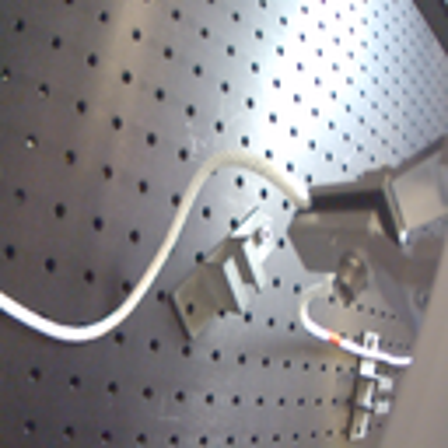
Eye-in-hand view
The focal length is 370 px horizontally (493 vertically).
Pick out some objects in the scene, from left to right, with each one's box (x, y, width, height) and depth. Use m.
- silver metal bracket: [175, 210, 101, 130]; 0.246 m
- silver metal bracket: [350, 332, 42, 109]; 0.362 m

